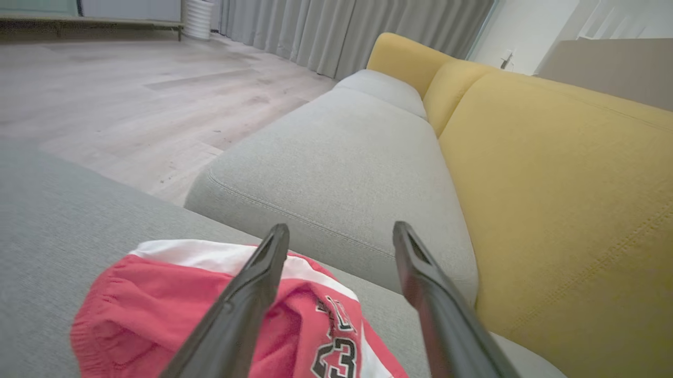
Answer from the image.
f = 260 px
Operator: Which one is more distant from the lens: the surface at <569, 115> or the surface at <500, 14>? Return JSON.
Robot: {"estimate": "surface at <500, 14>"}
Operator: Depth reading at the surface at <595, 77>? (Unit: centimetres) No need to be exact. Return JSON.
Robot: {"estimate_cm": 86}
Operator: Which one is farther, camera-wise: the surface at <152, 292> or the surface at <441, 34>? Return JSON.
Robot: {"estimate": "surface at <441, 34>"}
Operator: How far is the surface at <306, 92> from where the picture was taken? (Unit: centimetres) No need to be exact. Return JSON.
Robot: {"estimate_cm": 232}
Operator: depth from camera for the surface at <360, 348>
(Unit: centimetres) No need to be exact. Return JSON.
Robot: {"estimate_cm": 17}
Operator: How far is the surface at <441, 34> to the surface at <360, 348>? (Unit: centimetres) No need to be exact. Return JSON.
Robot: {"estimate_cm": 347}
Operator: In three-dimensional space, how far apart are the surface at <306, 92> and the surface at <569, 115>? (Unit: centimetres) No need to be exact. Return JSON.
Robot: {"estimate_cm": 216}
Operator: How far is it from the surface at <152, 292> over to the surface at <595, 77>? (Unit: centimetres) No need to be exact. Return JSON.
Robot: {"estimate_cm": 135}
